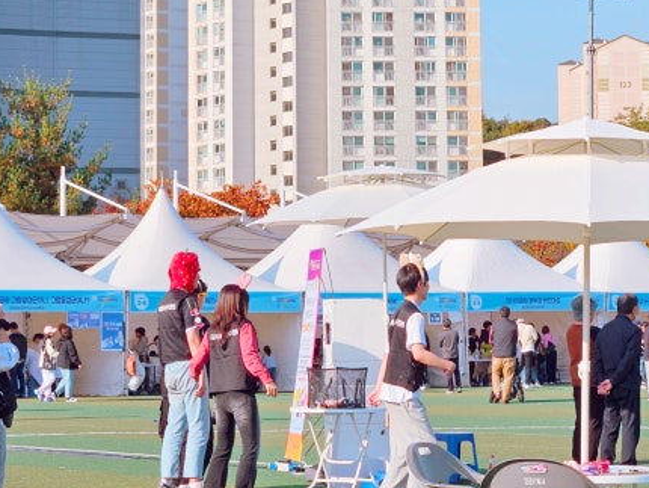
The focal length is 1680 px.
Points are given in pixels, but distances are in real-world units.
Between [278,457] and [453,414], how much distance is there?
908 cm

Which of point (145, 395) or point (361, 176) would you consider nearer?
point (361, 176)

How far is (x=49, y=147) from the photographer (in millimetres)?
62844

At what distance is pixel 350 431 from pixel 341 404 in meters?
0.68

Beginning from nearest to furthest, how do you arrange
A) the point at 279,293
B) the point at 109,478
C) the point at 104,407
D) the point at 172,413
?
the point at 172,413 → the point at 109,478 → the point at 104,407 → the point at 279,293

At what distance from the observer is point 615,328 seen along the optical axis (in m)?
14.6

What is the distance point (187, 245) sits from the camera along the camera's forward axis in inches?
1462

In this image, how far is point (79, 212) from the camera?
66176 mm

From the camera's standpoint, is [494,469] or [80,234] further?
[80,234]

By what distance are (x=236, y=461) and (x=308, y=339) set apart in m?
2.70

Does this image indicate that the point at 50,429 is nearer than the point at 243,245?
Yes

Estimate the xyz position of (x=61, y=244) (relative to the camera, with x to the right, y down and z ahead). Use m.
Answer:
(-6.65, 0.00, 42.50)

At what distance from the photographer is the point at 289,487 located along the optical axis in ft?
50.3

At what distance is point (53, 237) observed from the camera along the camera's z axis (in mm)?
43163

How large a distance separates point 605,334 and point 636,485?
626 cm

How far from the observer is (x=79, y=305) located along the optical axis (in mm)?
34341

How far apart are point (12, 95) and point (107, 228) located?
2189 cm

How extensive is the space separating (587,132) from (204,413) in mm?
4889

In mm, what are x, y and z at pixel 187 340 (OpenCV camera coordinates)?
(-1081, 765, 13296)

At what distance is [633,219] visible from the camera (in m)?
9.16

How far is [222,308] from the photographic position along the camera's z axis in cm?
1280

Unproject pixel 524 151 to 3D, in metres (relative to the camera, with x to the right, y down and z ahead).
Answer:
(1.22, -0.56, 10.24)

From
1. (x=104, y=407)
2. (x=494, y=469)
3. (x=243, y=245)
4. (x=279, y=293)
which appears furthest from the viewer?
(x=243, y=245)
